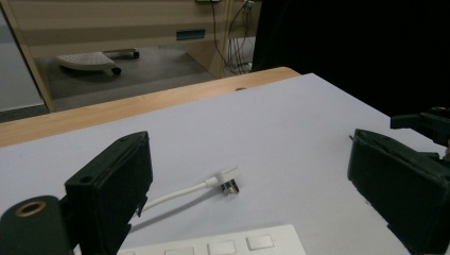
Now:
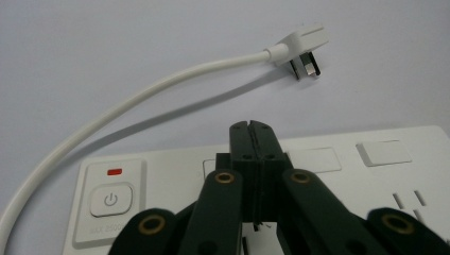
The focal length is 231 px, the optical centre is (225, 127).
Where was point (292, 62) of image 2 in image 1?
[222, 185]
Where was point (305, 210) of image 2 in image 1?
on the gripper
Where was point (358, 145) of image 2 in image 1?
[246, 238]
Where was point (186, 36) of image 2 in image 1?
[161, 167]
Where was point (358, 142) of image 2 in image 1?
[246, 237]
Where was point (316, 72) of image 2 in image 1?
[236, 190]
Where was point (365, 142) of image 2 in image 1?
[250, 237]
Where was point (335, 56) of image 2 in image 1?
[250, 178]
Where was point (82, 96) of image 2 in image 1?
hidden
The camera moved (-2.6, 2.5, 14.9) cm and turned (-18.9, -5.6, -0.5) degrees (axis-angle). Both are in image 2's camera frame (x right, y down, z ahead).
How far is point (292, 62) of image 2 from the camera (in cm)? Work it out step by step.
Match in image 1: (222, 185)
Lens distortion: small
Without the rotation = (222, 185) rotated by (18.9, 5.6, 0.5) degrees = (244, 108)
Parallax in x = 244 - 292 = -48 px
Pixels from centre = 244 - 225 = 19 px
Depth = (focal length · move right - pixels from centre · move ahead) / parallax = (231 · (-2.6) - 19 · 14.9) / (-48) = (-600.6 - 283.1) / (-48) = -883.7 / (-48) = 18.4 cm
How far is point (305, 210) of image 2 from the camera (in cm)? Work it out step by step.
Match in image 1: it moves with the camera, so can't triangulate
Estimated depth ≈ 5.8 cm
